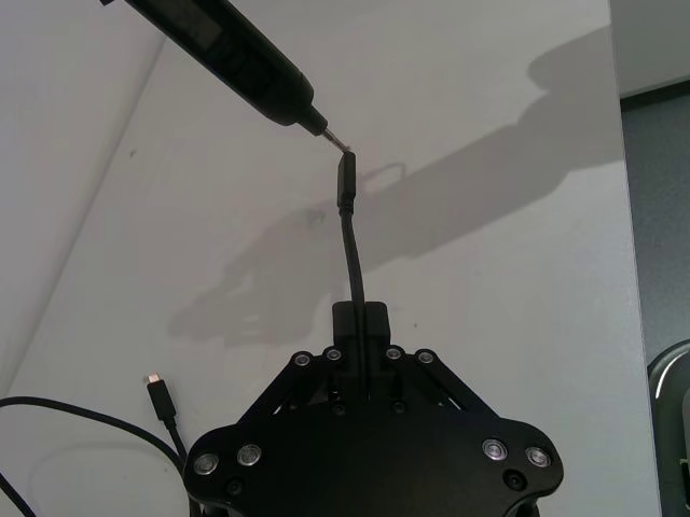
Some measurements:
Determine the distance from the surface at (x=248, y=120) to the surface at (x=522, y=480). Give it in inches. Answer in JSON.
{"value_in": 15}
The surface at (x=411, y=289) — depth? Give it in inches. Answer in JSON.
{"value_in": 10}
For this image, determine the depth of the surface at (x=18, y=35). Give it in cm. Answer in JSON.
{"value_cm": 40}
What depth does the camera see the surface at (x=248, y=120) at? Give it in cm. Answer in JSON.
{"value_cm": 39}
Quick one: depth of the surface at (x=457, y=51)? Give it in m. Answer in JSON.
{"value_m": 0.35}
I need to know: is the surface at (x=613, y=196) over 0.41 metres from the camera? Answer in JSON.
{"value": false}
